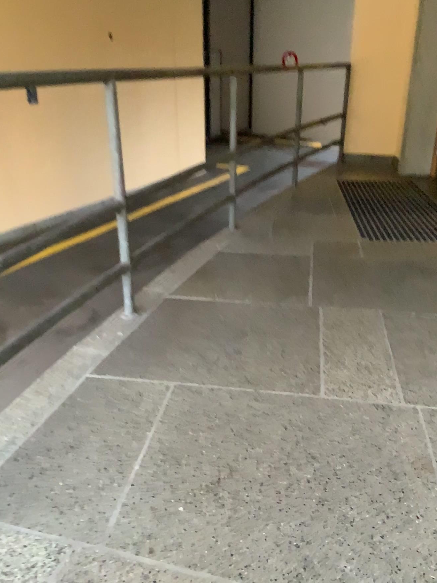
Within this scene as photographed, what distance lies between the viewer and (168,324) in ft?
6.94

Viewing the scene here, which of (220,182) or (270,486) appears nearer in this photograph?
(270,486)

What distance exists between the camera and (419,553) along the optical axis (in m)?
1.12

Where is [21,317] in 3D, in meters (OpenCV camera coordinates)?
(-1.65, 0.21, 4.44)

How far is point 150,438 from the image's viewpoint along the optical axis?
1480mm

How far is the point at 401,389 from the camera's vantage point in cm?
170

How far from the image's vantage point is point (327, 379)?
5.75ft

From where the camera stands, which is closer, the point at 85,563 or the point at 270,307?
the point at 85,563

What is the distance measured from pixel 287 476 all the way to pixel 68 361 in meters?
0.90

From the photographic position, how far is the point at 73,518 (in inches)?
47.8

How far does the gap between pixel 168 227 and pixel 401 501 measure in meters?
1.62

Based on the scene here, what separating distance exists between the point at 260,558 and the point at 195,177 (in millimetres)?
1938

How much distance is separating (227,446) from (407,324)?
3.35ft

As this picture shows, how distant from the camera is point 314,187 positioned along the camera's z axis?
4219 millimetres

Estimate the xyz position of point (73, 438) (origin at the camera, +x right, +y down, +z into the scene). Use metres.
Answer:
(-0.40, 0.41, 1.48)

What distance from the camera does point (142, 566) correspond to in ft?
3.61

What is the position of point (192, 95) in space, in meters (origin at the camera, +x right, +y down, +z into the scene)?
(-0.12, -0.91, 2.49)

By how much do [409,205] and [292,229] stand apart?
113 cm

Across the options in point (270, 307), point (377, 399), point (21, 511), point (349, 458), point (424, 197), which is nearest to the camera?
point (21, 511)

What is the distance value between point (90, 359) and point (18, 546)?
79 cm

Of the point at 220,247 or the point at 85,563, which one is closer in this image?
the point at 85,563

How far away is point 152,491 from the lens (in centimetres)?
129

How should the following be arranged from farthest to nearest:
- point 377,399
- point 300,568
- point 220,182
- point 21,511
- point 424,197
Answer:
point 424,197, point 220,182, point 377,399, point 21,511, point 300,568
